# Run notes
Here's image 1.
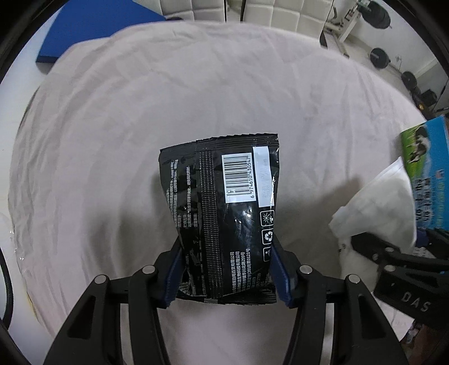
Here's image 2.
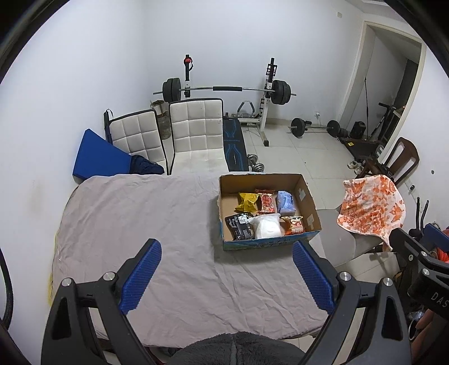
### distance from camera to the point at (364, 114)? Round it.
2.16 meters.

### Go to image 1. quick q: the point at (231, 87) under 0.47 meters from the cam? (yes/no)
Yes.

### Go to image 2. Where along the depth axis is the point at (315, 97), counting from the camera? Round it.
2.09 meters.

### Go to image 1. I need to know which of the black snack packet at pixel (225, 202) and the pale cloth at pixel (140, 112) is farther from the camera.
The pale cloth.

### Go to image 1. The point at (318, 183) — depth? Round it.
0.19 meters.

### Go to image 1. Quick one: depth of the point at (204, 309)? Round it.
0.18 meters.

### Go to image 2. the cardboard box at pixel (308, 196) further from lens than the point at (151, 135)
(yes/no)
No.

